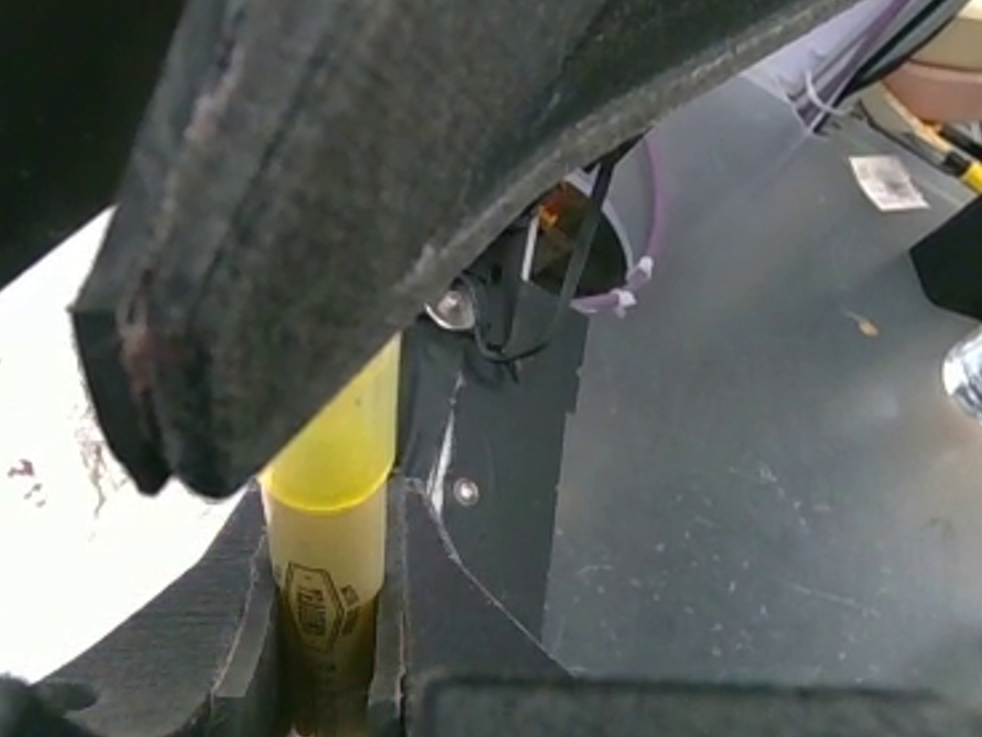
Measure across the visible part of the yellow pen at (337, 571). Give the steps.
Actual span ~ 1.1 cm
Opposite edges: (272, 566), (383, 575)
Span in the image = sqrt((383 - 272)**2 + (575 - 566)**2) = 111 px
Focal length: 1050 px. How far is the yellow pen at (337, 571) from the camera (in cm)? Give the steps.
Depth = focal length * actual span / span in the image = 1050 * 1.1 / 111 = 10.4 cm
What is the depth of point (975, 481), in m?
0.650
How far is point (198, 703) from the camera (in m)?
0.071
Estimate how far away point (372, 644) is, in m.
0.087
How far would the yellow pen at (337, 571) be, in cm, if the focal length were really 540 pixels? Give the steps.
Depth = focal length * actual span / span in the image = 540 * 1.1 / 111 = 5.4 cm
